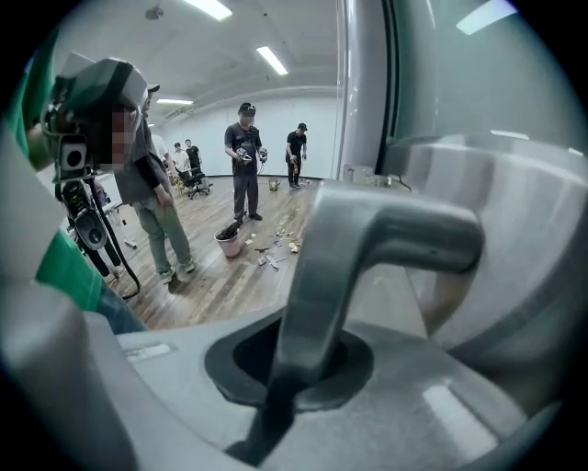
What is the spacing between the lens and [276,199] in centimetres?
285.3

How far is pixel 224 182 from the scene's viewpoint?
4.231 m

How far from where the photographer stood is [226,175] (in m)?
4.430

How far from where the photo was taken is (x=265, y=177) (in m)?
4.499

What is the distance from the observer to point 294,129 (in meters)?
3.472

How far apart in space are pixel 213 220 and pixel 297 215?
4.572ft

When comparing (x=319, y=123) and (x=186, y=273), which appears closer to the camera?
(x=186, y=273)

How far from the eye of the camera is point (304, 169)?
13.374 feet

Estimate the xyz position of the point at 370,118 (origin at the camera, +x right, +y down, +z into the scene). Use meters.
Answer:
(0.066, -0.105, 0.092)

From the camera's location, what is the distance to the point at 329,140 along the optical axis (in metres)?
3.447

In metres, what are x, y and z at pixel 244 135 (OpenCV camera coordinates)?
(-0.630, -1.241, 1.430)

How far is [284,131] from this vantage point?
3543 mm

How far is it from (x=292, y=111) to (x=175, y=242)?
4326mm

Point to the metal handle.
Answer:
[387,234]

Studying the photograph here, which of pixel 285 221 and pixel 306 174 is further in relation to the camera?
pixel 306 174

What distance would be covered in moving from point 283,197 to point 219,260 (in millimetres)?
1999

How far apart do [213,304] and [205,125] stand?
5.515 metres
